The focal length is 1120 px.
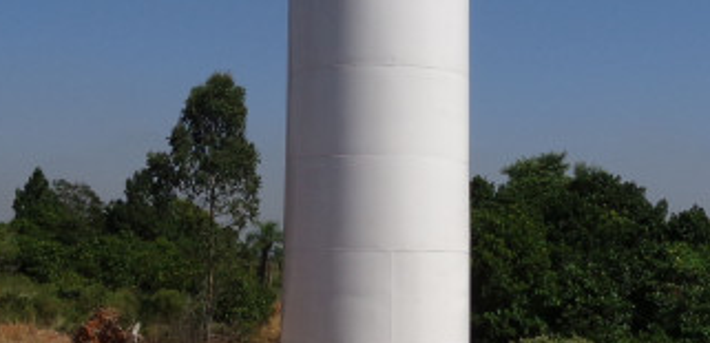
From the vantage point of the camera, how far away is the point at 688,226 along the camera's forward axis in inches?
1360

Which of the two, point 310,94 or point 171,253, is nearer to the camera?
point 310,94

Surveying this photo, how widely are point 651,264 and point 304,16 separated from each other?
18712 millimetres

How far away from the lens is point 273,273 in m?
60.4

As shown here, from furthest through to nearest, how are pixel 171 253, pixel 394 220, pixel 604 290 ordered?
pixel 171 253
pixel 604 290
pixel 394 220

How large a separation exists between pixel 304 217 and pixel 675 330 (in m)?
17.7

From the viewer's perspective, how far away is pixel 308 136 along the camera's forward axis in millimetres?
14268

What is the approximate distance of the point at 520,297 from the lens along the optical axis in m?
30.2

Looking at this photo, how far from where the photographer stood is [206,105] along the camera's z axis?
4889 cm

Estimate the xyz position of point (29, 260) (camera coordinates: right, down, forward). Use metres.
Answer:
(-14.55, 3.94, 50.18)

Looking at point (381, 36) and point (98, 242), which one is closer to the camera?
point (381, 36)

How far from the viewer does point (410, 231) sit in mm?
14007

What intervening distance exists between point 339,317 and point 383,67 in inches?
124

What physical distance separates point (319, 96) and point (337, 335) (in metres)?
2.99

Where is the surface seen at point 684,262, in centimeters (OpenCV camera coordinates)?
(874, 239, 3004)

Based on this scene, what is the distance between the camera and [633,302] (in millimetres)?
30057

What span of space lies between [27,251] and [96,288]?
7.68 meters

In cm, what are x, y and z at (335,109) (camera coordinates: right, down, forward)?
(-25, -78, 1405)

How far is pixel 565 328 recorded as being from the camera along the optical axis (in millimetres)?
29368

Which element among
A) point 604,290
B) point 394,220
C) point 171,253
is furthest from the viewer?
point 171,253

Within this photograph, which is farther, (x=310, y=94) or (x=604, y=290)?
(x=604, y=290)

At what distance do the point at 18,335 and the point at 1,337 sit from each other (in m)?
0.72

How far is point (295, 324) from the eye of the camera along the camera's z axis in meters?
14.3
